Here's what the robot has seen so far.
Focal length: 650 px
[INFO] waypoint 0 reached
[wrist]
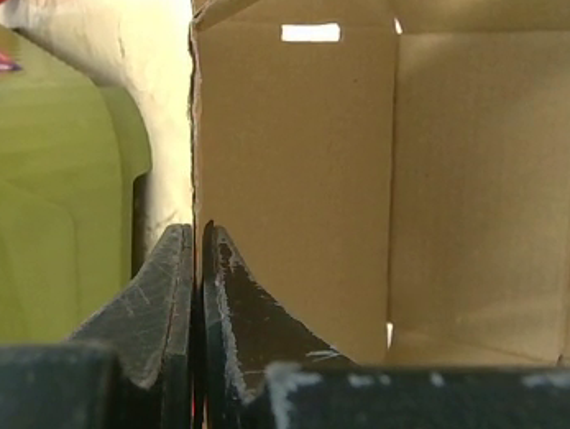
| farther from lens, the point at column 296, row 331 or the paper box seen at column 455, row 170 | The paper box seen at column 455, row 170 |
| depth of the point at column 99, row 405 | 3.5 cm |
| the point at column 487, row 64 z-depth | 21.3 cm |
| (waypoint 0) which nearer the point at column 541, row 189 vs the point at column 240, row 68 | The point at column 240, row 68 |
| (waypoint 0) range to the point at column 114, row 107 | 42.0 cm |
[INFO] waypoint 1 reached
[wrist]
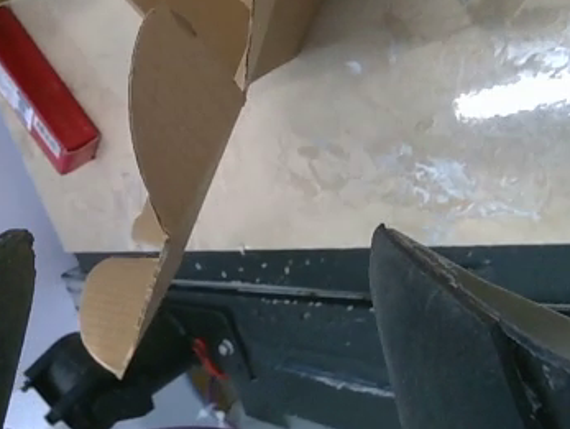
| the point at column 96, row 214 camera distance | 69.6 cm |
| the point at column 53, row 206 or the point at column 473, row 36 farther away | The point at column 53, row 206 |
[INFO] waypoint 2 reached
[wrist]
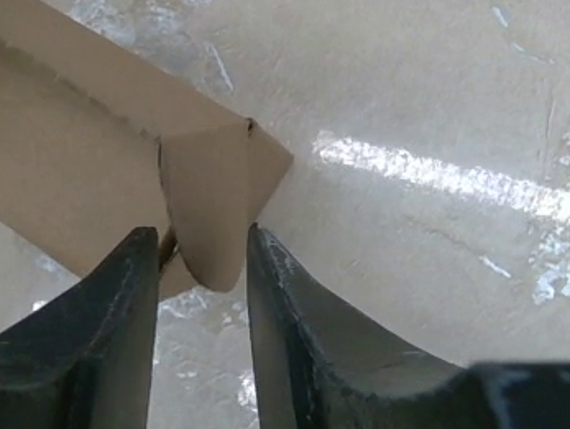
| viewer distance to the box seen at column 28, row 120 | 17.3 cm |
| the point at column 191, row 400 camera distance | 27.3 cm |
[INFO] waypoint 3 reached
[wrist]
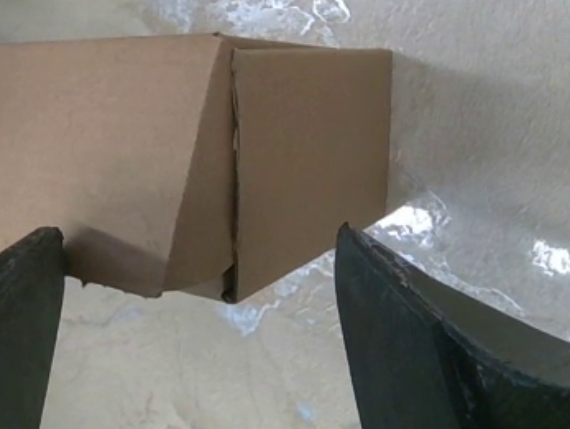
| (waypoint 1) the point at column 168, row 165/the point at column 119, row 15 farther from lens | The point at column 119, row 15 |
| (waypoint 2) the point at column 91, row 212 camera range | 17.1 cm |
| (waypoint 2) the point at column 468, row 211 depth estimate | 26.4 cm |
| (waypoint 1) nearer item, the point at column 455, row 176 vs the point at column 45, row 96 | The point at column 455, row 176 |
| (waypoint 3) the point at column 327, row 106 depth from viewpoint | 18.5 cm |
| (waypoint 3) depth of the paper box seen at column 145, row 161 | 14.1 cm |
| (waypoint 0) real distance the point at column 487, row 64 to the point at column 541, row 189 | 4.3 cm |
